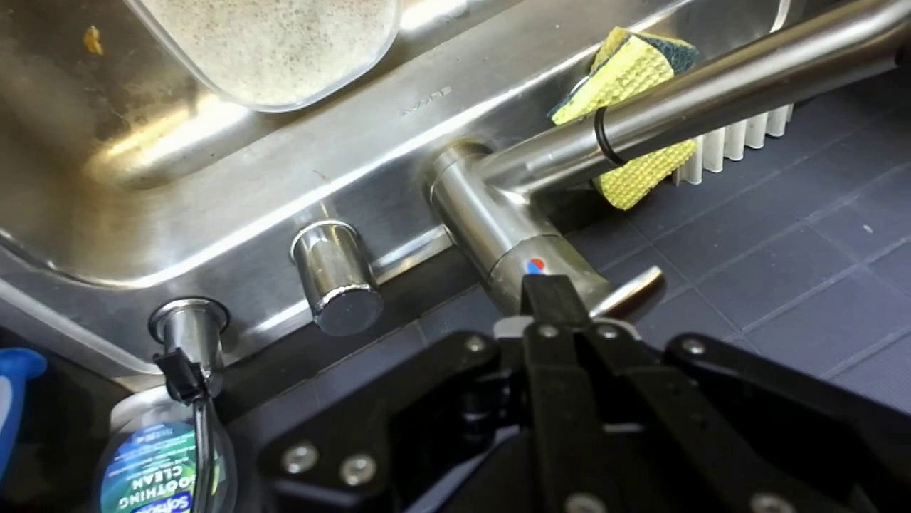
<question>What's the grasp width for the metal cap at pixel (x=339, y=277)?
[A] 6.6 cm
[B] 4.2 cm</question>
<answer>B</answer>
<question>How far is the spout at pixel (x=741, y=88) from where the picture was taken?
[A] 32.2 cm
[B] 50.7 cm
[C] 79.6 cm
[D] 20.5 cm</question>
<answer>D</answer>
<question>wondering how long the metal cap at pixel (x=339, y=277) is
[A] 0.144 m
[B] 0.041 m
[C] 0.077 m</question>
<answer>C</answer>
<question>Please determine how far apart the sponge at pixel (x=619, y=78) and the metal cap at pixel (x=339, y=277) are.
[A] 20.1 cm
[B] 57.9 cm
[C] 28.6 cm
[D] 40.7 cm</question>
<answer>A</answer>
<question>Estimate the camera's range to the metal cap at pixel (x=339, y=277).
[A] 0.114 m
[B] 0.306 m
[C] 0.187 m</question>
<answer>B</answer>
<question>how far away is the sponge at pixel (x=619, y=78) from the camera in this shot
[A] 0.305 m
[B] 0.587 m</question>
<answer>A</answer>
